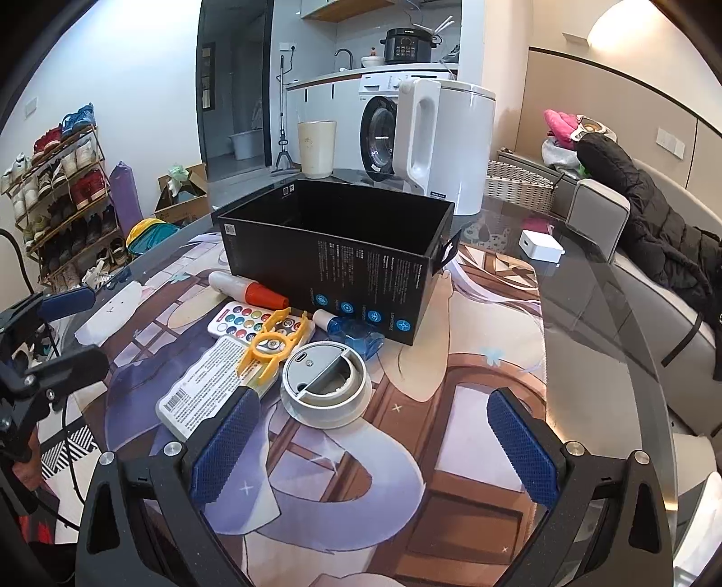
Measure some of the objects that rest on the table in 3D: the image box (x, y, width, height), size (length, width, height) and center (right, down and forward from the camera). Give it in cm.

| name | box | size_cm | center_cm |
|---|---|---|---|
| white round plastic device | [281, 341, 91, 88] | [5.2, 4.9, 1.8] | [-2.0, 5.5, 16.0] |

